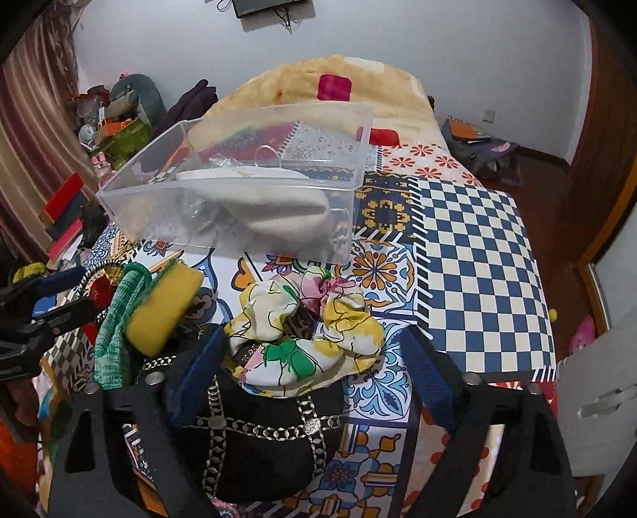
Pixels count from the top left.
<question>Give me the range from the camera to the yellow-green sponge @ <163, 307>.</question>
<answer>Roughly 5.1 inches</answer>
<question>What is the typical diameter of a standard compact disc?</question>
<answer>A standard compact disc is 12 centimeters in diameter.</answer>
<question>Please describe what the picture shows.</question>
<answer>A robot's or hand-held device's black and blue grippers reach over a bed with a colorful patterned cover, on which lie a clear plastic bin, a scrunchie, a sponge and a black item with studded straps.</answer>
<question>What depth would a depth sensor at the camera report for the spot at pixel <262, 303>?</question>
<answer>Roughly 5.0 inches</answer>
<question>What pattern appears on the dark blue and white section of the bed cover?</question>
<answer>A checkered pattern</answer>
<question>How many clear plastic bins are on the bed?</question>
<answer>One</answer>
